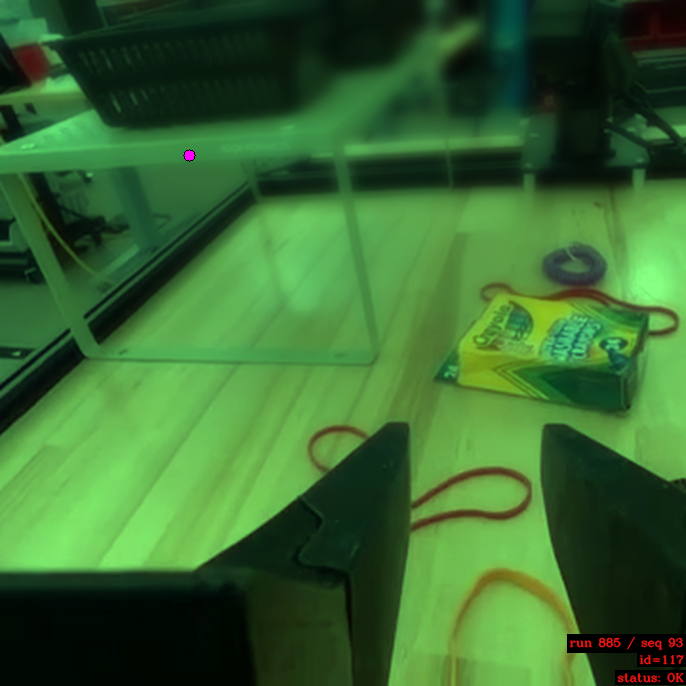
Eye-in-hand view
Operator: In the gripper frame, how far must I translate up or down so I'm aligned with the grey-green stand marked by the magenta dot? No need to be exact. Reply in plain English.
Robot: The up/down move of the end effector in its own frame that lines it up with the grey-green stand marked by the magenta dot is 4 cm up.
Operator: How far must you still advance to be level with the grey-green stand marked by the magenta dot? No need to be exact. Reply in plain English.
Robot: The remaining forward travel before the fingers are even with the grey-green stand marked by the magenta dot is 26 cm.
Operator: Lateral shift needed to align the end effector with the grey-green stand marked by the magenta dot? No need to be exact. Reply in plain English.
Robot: Laterally, the grey-green stand marked by the magenta dot lies away from the gripper tips by 14 cm to the left.
